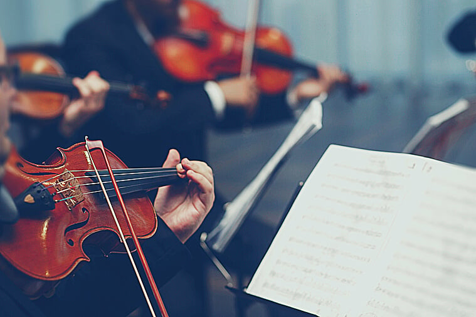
Of the sheet music at x=264, y=177 and the violin bridge at x=69, y=189, which sits deeper in the scene?
Answer:
sheet music
Which is closer: the spot at x=280, y=244, the violin neck at x=63, y=85?
Answer:
spot at x=280, y=244
the depth at the spot at x=98, y=212, in meters?
Answer:
1.028
How far does the camera sit from the spot at x=107, y=210, in meters?
Answer:
1.038
What's the range from the camera to the spot at x=358, y=239, in meters?
Answer:
1.136
Any idea how far the violin bridge at x=69, y=189 is from the violin neck at x=63, y=85, in meters?
Answer:
0.469
how far away is the spot at x=107, y=210 from the sheet music at x=264, y=177
Use meters.
Answer:
0.354
